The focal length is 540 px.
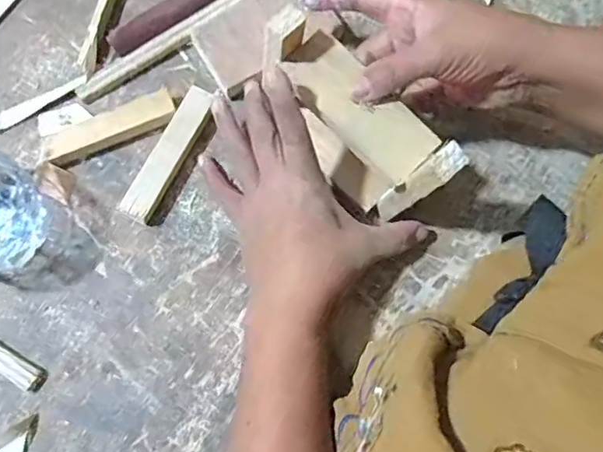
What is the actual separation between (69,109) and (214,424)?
26.3 centimetres

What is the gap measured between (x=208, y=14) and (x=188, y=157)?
0.381 ft

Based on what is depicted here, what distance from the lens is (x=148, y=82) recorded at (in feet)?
1.39

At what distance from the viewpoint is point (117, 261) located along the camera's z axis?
39.0 centimetres

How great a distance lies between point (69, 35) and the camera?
0.43 metres

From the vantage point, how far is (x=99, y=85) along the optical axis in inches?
16.29

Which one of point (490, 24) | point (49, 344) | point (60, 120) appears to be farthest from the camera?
point (60, 120)

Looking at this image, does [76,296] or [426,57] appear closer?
[426,57]

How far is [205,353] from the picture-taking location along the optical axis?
1.246ft

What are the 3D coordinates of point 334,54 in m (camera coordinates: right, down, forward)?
(0.020, -0.110, 0.351)

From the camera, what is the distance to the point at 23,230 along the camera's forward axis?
15.17 inches

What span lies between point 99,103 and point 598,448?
0.39 metres

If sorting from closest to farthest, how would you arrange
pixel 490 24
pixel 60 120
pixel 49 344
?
pixel 490 24
pixel 49 344
pixel 60 120

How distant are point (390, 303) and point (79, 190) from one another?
248 millimetres

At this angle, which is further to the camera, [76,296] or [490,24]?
[76,296]

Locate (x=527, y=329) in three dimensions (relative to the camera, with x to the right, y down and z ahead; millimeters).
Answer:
(96, 44, 240)

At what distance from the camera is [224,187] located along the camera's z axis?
0.40 meters

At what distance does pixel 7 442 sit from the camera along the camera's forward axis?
0.35 m

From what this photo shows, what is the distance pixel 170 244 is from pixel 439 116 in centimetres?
23.0

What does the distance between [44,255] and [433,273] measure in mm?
287

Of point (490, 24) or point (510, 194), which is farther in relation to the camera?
point (510, 194)

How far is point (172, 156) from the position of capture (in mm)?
400

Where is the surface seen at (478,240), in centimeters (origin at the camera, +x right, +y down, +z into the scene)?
(12.9, 1.1, 41.1)
